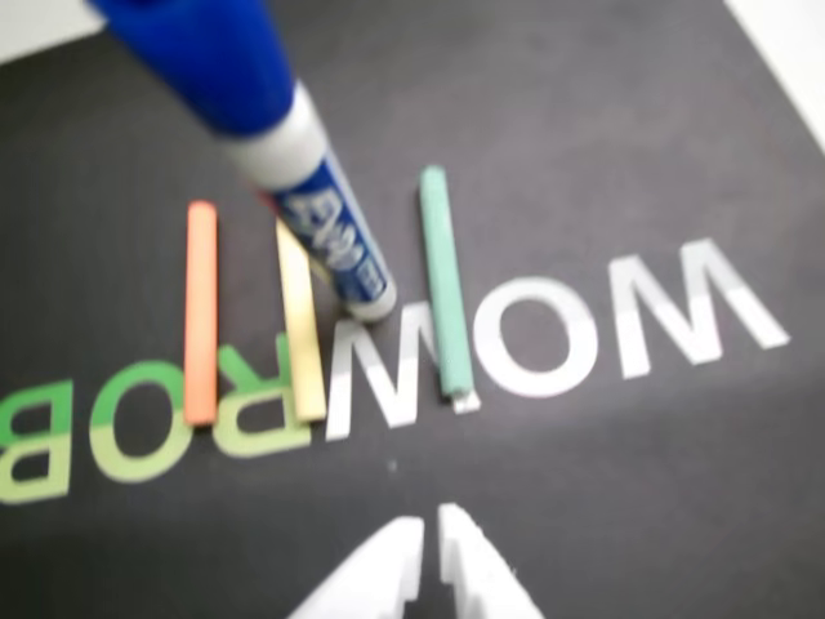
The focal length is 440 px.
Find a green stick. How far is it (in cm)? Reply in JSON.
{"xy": [442, 277], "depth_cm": 14.5}
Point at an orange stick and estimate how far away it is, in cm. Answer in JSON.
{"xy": [200, 310], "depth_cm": 15.2}
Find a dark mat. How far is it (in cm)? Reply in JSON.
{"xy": [619, 155], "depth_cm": 16.1}
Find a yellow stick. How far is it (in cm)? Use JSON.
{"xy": [300, 323], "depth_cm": 14.7}
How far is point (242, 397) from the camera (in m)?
0.150
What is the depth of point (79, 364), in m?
0.160
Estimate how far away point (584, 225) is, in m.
0.154
